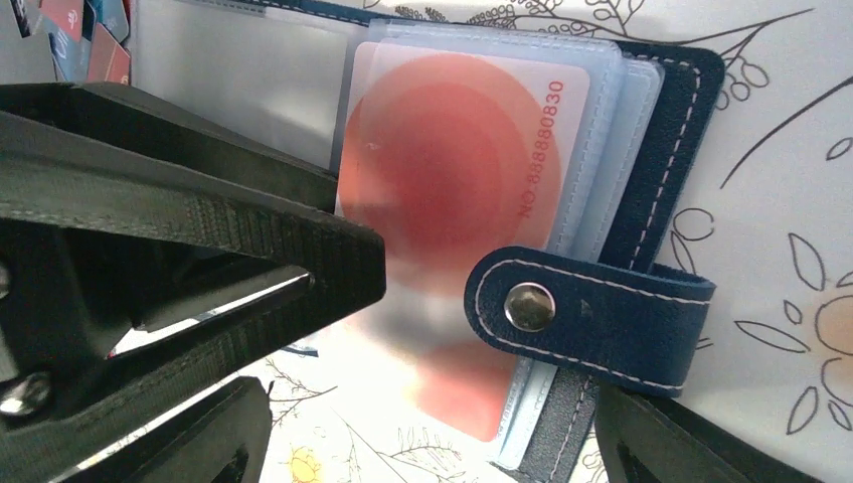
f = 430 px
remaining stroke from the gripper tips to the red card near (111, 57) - 13.9 centimetres.
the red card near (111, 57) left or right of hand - Left.
